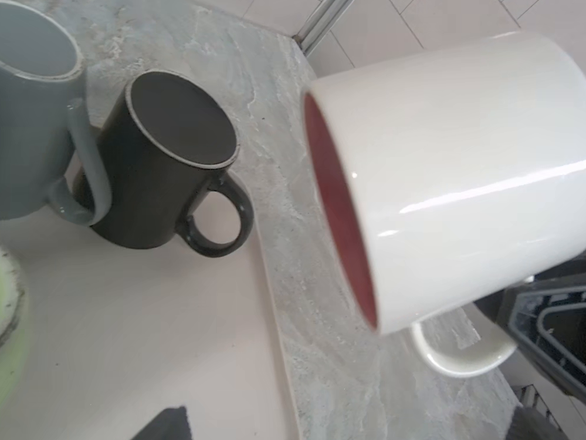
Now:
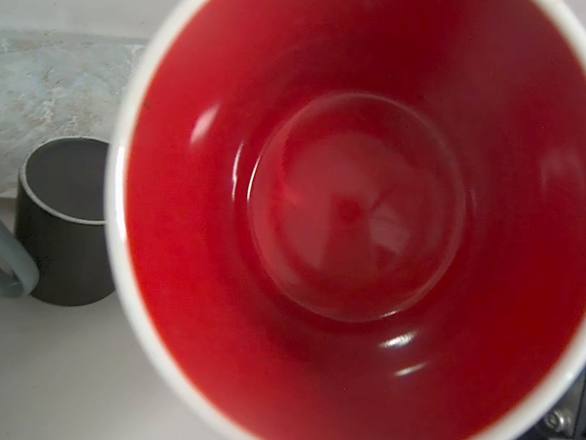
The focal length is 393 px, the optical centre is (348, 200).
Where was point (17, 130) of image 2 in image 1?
[87, 57]
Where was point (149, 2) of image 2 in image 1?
out of view
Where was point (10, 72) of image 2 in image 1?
out of view
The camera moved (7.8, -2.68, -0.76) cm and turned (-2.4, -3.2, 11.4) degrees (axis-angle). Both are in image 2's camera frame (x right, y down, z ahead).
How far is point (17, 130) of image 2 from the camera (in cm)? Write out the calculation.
In image 1: (87, 57)
Lens distortion: small, but non-square pixels can throw off triangulation
Estimated depth ~ 38.4 cm
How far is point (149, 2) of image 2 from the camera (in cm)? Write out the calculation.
In image 1: out of view, so can't triangulate
Estimated depth ~ 58.6 cm
